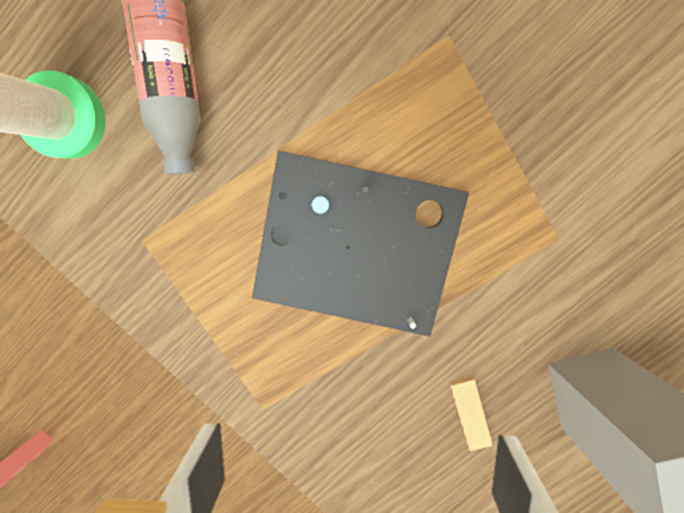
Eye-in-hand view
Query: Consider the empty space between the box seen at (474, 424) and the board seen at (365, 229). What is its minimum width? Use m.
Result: about 0.069 metres
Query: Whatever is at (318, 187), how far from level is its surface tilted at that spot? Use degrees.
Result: about 0 degrees
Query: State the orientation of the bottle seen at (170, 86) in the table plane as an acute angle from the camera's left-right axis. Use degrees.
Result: about 85 degrees
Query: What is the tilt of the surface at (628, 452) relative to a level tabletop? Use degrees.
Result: about 90 degrees
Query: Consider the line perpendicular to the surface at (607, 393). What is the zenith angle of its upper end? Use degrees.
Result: about 90 degrees
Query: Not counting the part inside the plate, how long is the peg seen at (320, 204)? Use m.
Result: about 0.008 metres
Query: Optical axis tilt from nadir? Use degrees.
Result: about 11 degrees
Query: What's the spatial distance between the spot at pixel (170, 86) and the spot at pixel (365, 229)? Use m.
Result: about 0.243 metres
